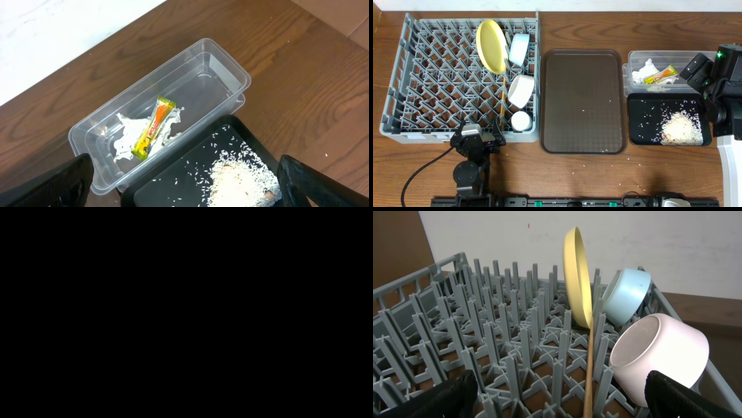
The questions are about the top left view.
Q1. How far are the pincers' tips from the black tray near (172, 184)? Give it in m. Format: JSON
A1. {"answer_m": 0.302}

Q2. Find the left/right offset of the tissue near (124, 146) relative to the tips of the gripper. Give it in m. Format: JSON Count left as positive.
A2. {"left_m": 0.125}

Q3. hmm, the wrapper near (153, 129)... left of my hand or right? Format: JSON
A3. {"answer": "left"}

Q4. How much does the wrist need to advance for the fingertips to be even with the wrapper near (153, 129)? Give it in m. Format: JSON
A4. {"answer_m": 0.258}

